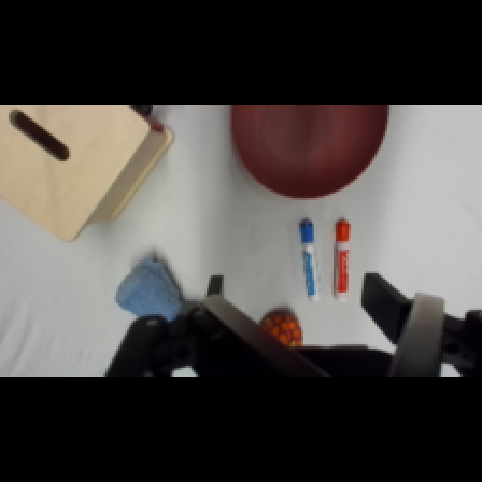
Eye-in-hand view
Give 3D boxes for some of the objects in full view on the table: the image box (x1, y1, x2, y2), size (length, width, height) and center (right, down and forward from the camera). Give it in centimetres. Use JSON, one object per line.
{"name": "blue cloth", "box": [116, 256, 183, 321], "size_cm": [8.6, 5.9, 7.2], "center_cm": [-11.8, 7.0, 36.5]}
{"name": "blue marker", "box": [301, 219, 321, 301], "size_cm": [12.5, 2.0, 1.5], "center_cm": [10.3, 3.1, 38.6]}

